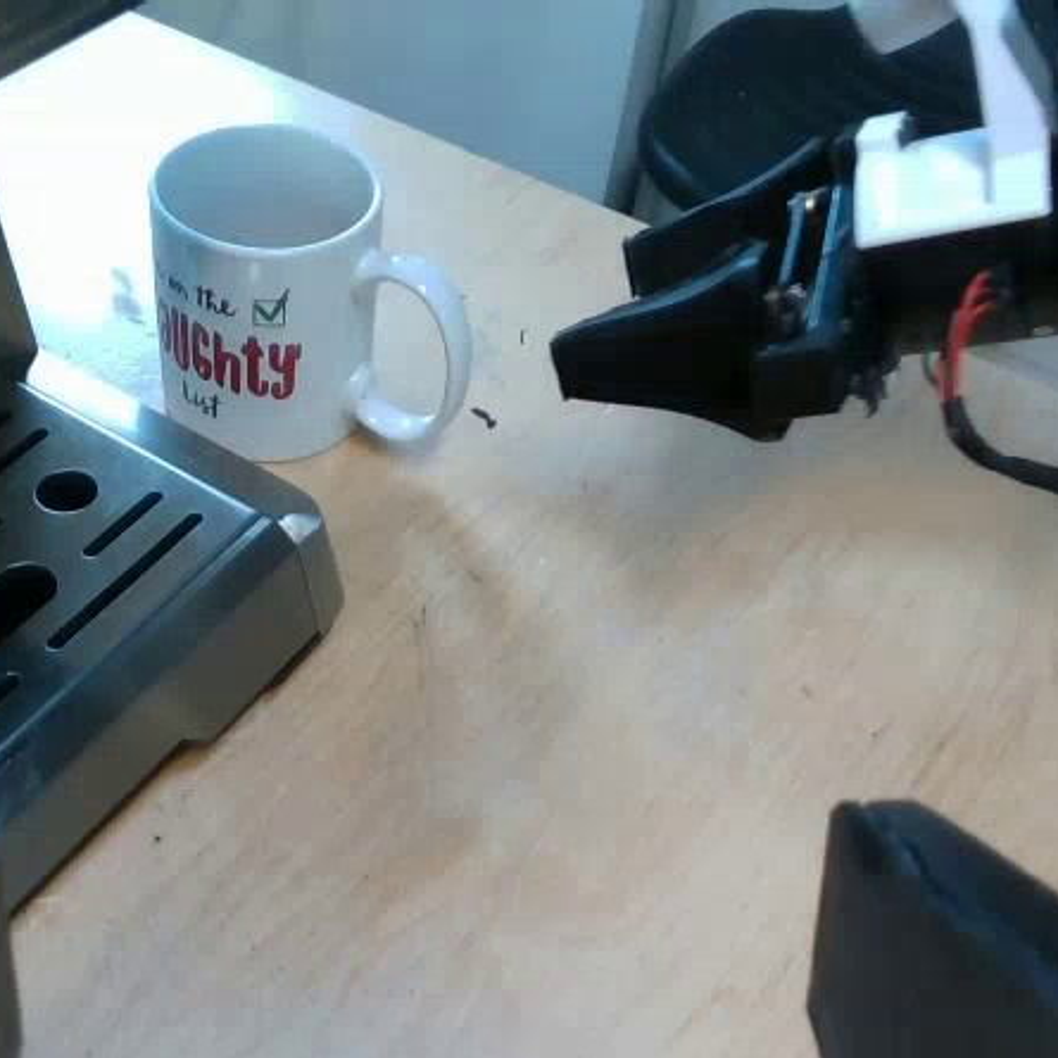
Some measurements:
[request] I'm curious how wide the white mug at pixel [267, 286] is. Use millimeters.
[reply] Something like 103 mm.
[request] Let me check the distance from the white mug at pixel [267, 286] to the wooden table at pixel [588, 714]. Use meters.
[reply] About 0.18 m, straight-line.
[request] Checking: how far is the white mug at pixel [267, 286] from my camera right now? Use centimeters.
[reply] 48 cm or so.
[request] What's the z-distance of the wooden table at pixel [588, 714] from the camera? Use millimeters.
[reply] It's 469 mm away.
